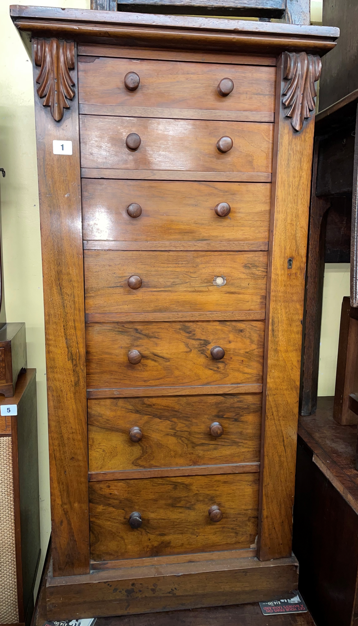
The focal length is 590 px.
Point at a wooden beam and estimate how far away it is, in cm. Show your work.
Position in the image: (62, 300)
Edge pixels: (55, 41), (70, 574)
Span in pixels = √((70 − 55)² + (574 − 41)²) = 533 px
Real span ≈ 100.3 cm
Depth = focal length × real span / span in pixels = 590 × 100.3 / 533 = 111.0 cm
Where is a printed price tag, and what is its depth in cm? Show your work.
Position in the image: (284, 606)
Edge pixels: (261, 608), (304, 603)
Span in pixels = √((304 − 261)² + (608 − 603)²) = 43 px
Real span ≈ 8.9 cm
Depth = focal length × real span / span in pixels = 590 × 8.9 / 43 = 122.1 cm
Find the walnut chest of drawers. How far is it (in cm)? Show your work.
Position in the image: (173, 300)
Edge pixels: (169, 607), (173, 20)
Span in pixels = √((173 − 169)² + (607 − 20)²) = 587 px
Real span ≈ 113.9 cm
Depth = focal length × real span / span in pixels = 590 × 113.9 / 587 = 114.5 cm
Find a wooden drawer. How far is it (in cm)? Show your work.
Position in the image: (176, 84)
Edge pixels: (78, 79), (273, 92)
Span in pixels = √((273 − 78)² + (92 − 79)²) = 195 px
Real span ≈ 36.1 cm
Depth = focal length × real span / span in pixels = 590 × 36.1 / 195 = 109.2 cm
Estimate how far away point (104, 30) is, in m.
1.01
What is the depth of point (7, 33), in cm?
140.3
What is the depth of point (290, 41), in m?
1.06
